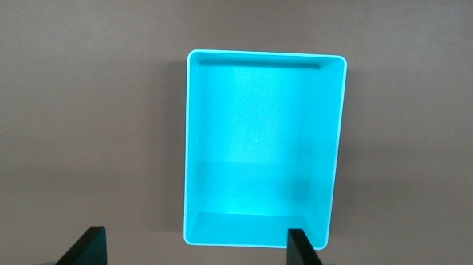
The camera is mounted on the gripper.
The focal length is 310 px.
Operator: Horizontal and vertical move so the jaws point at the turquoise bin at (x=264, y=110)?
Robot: Right: 3.8 inches, up: 1.4 inches
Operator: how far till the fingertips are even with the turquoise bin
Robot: 16.1 inches
